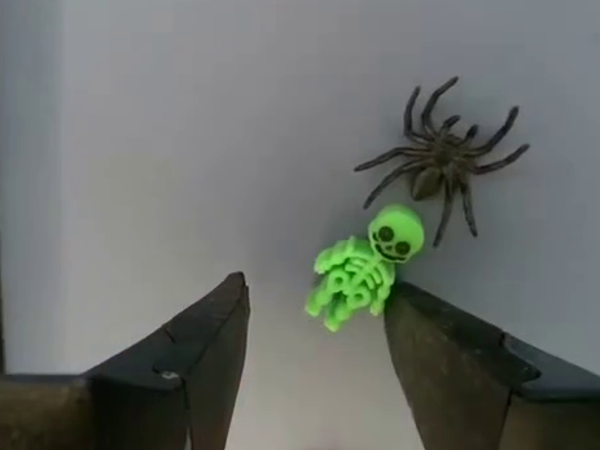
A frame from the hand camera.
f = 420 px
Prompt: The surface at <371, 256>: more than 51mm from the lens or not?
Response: yes

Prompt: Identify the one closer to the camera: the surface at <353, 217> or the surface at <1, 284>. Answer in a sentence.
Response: Of the surface at <353, 217> and the surface at <1, 284>, nearest the camera position is the surface at <353, 217>.

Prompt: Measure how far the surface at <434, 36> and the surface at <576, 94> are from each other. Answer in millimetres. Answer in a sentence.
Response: The Euclidean distance from the surface at <434, 36> to the surface at <576, 94> measures 29mm.

